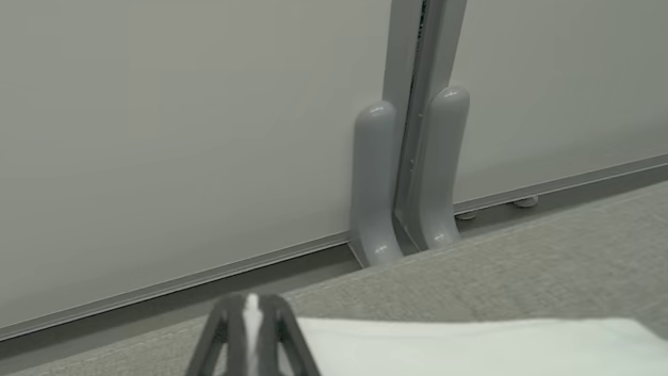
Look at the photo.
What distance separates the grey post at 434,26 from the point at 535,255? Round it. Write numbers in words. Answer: Thirty centimetres
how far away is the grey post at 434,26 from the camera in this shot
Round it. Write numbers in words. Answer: Forty-eight centimetres
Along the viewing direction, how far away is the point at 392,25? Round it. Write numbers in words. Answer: Forty-seven centimetres
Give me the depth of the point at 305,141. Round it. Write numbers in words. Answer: Fifty-one centimetres
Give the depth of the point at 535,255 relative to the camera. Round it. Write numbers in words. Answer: Twenty-three centimetres
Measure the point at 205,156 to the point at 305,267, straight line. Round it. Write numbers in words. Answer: Twenty centimetres
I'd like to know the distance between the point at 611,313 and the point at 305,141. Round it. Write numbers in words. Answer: Thirty-five centimetres
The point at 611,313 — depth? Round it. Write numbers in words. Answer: Twenty centimetres
